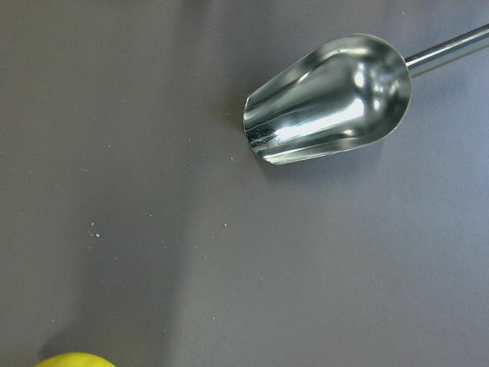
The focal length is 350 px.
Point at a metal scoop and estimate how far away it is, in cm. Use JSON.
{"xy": [338, 99], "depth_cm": 31.4}
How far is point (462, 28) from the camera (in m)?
0.35
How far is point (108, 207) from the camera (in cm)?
32.6
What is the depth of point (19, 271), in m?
0.32
